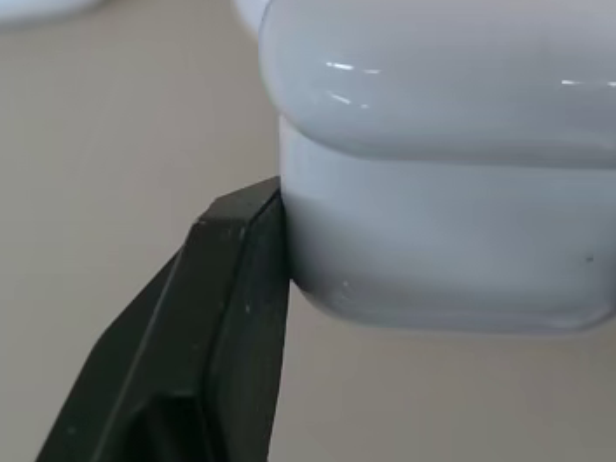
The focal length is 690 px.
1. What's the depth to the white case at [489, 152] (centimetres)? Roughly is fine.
7 cm
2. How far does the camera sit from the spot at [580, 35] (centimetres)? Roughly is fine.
7 cm
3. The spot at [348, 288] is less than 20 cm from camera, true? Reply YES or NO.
YES
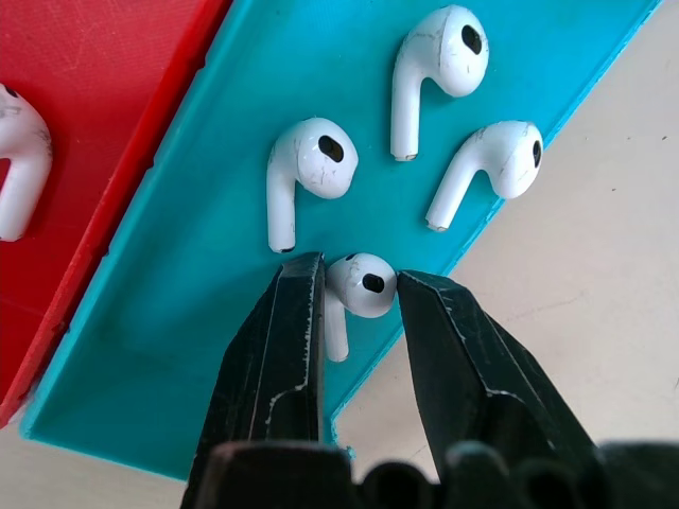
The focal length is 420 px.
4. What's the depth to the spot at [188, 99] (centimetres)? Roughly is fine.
6 cm
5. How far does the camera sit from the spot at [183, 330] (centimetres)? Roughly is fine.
10 cm
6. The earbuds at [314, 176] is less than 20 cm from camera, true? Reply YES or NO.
YES
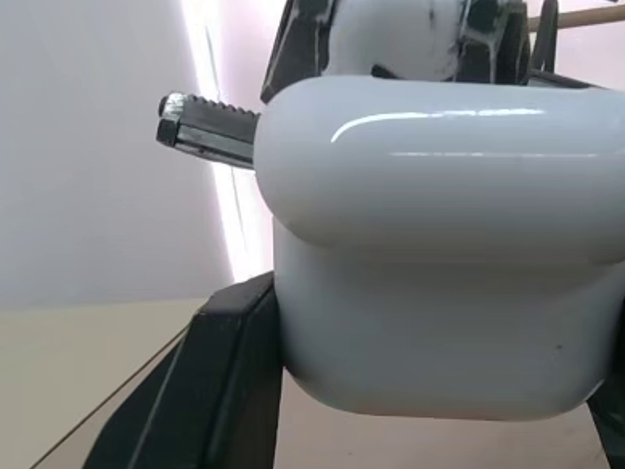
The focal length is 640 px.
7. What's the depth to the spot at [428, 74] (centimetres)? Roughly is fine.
12 cm
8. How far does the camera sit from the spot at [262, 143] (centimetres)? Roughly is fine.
8 cm
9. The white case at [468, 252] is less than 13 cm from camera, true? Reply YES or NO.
YES
